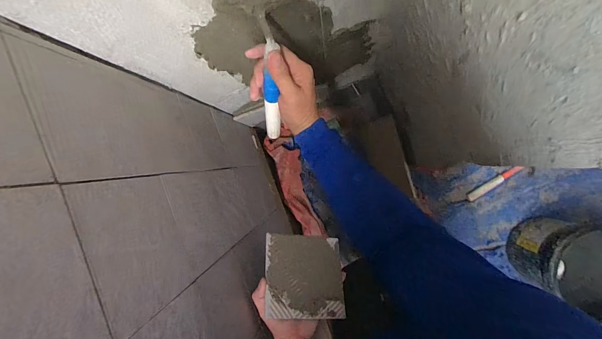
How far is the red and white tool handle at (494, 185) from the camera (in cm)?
130.5
